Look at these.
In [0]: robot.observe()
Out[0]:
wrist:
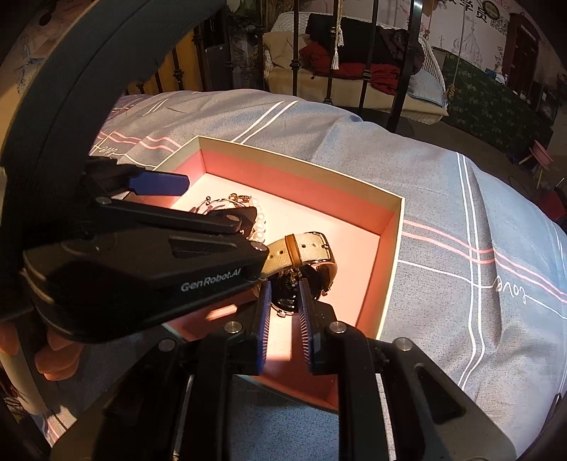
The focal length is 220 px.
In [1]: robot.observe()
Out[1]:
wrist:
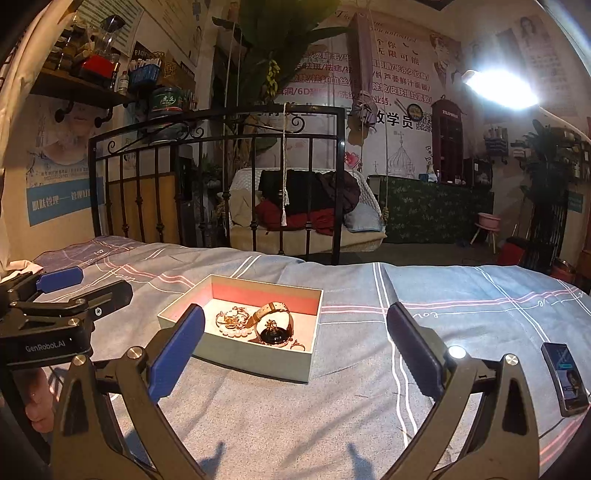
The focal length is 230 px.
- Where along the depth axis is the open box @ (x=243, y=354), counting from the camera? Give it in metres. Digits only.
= 0.224
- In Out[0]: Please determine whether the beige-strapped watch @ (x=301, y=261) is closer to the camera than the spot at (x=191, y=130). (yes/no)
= yes
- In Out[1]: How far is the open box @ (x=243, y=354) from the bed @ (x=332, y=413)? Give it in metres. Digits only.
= 0.115
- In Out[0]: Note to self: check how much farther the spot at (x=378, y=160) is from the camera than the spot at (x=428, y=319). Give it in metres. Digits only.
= 0.110
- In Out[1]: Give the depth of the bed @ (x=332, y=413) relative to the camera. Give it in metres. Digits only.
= 0.169
